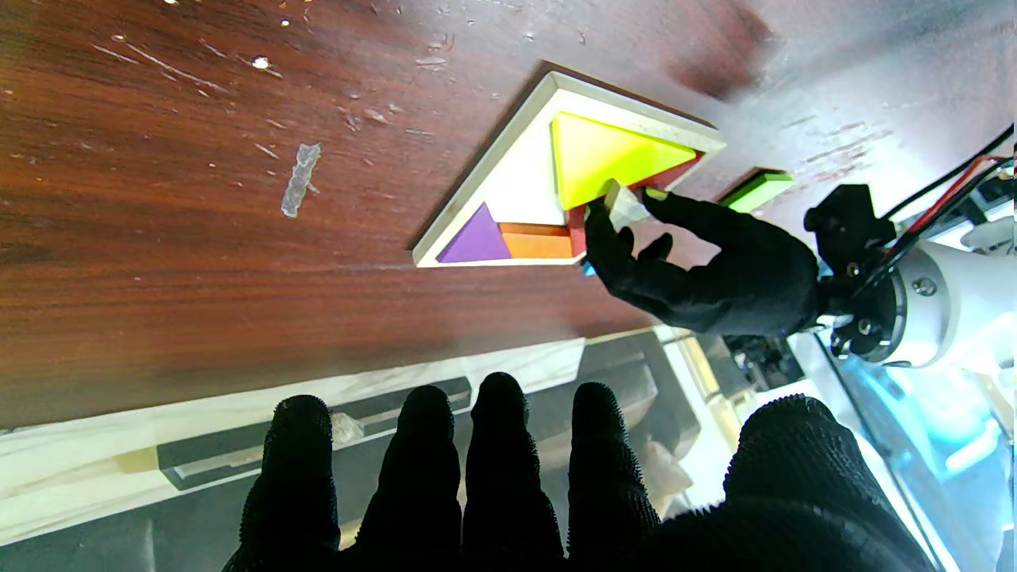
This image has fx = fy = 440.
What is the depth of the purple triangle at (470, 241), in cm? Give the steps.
Actual size ~ 4.7 cm
Edges: (438, 256), (499, 229)
Apparent size = sqrt((499 - 438)**2 + (256 - 229)**2) = 67 px
Depth = focal length * actual size / apparent size = 440 * 4.7 / 67 = 30.9 cm
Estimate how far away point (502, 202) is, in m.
0.279
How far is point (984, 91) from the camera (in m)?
0.366
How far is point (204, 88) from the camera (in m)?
0.152
